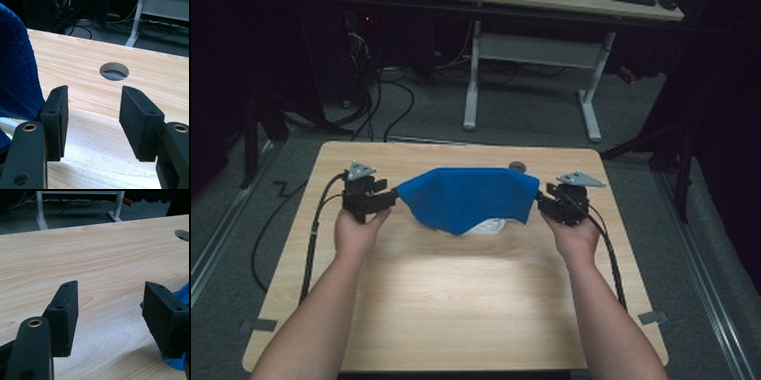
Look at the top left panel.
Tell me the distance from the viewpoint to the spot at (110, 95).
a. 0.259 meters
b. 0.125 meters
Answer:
a.
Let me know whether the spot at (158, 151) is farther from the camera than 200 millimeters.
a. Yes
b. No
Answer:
b.
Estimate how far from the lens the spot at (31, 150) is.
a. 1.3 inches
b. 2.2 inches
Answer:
b.
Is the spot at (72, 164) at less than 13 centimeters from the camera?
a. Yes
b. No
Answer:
b.
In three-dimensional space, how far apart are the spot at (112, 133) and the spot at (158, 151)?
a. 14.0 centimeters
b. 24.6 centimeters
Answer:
a.
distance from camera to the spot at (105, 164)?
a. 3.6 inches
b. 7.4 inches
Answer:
b.
